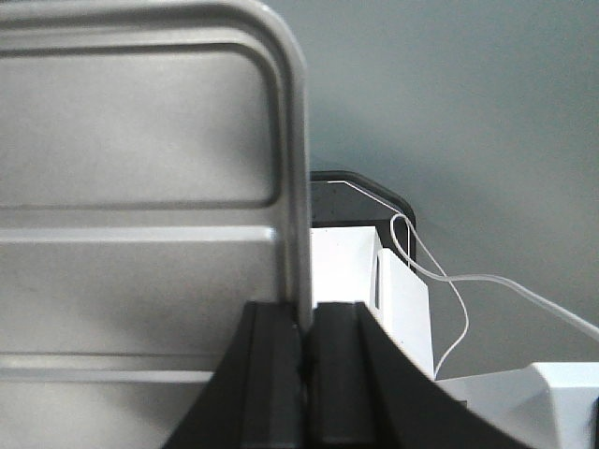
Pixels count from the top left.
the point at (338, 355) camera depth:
9.1 cm.
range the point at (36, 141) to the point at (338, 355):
8.6 cm.
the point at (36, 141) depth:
11.1 cm.
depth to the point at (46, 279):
11.5 cm.
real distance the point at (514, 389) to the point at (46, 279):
38.2 cm.
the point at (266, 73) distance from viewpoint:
10.1 cm.
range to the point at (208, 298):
11.3 cm.
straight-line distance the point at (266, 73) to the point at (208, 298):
5.5 cm.
